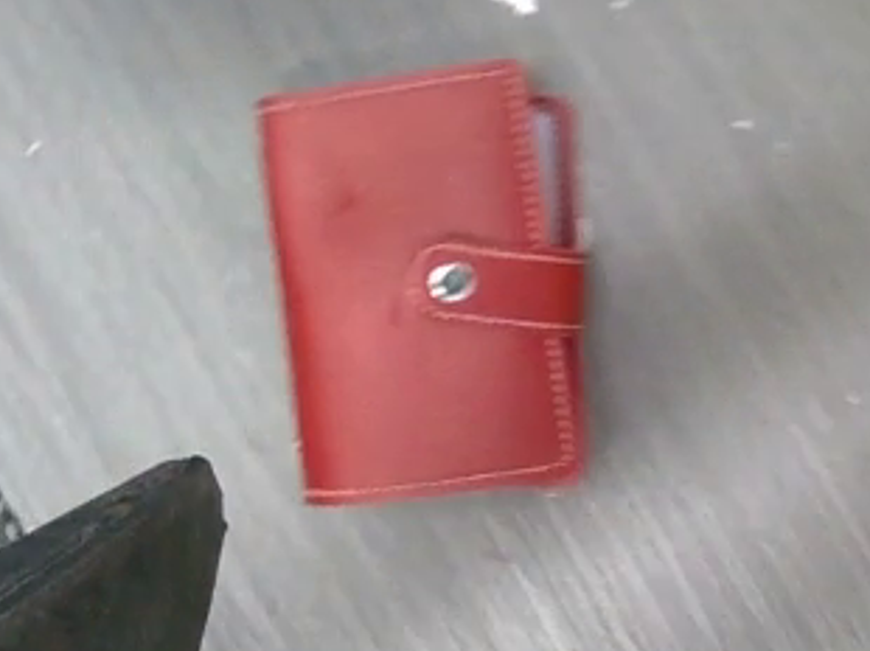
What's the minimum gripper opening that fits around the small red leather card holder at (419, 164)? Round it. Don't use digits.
Eight centimetres
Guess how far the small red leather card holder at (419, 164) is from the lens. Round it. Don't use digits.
Thirty centimetres
